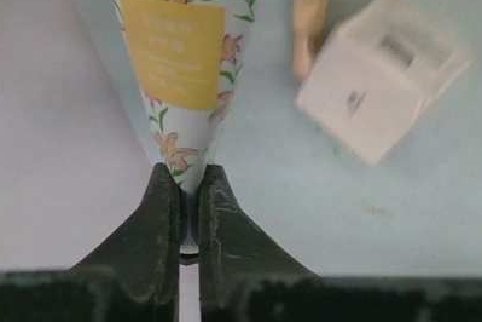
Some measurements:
right or left: where does the small white box @ x=390, y=63 have to go to get to the white floral tube?
=> left
The small white box @ x=390, y=63 is staying where it is; to get the white floral tube there, must it go farther from the camera or closer to it?
=> farther
is a 12 cm opening between the fingers too small for the small white box @ x=390, y=63? Answer yes or no.
=> No
